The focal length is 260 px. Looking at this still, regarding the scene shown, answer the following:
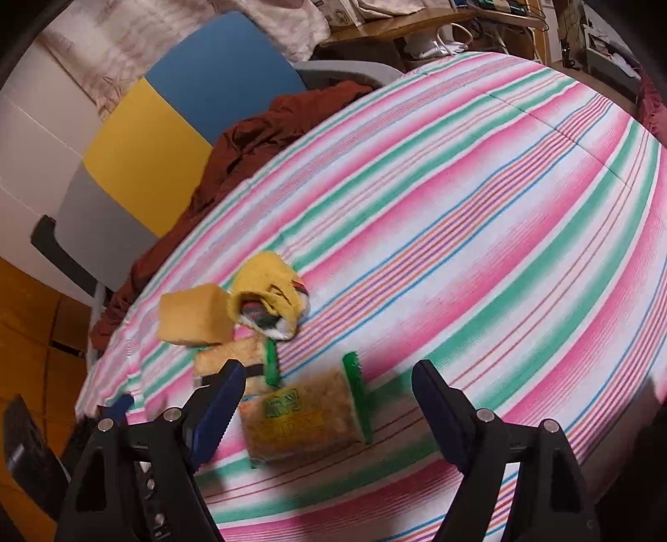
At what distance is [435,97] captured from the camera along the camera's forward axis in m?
0.245

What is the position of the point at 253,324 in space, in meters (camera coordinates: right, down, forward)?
(-0.055, 0.025, 0.183)

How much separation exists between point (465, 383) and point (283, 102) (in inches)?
23.91

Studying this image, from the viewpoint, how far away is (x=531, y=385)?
11.1cm

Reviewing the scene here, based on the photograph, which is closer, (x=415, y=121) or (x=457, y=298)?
(x=457, y=298)

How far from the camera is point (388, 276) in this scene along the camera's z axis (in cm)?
18.9

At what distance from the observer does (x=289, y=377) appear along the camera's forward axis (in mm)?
194

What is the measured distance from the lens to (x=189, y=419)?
0.226ft

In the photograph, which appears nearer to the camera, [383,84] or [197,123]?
[383,84]

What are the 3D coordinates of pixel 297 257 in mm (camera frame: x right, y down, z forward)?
(-28, -31, 238)

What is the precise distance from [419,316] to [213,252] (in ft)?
0.880

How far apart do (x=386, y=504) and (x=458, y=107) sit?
1.295 ft

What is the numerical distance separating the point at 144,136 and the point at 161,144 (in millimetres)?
73

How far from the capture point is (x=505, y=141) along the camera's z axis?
0.583 ft

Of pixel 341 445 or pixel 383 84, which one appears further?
pixel 383 84

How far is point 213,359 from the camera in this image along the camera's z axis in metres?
0.215

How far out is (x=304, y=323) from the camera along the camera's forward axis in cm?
20.7

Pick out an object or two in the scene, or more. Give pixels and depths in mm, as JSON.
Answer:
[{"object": "sponge", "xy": [196, 317], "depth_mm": 218}, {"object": "green-label packet", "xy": [300, 421], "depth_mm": 154}]
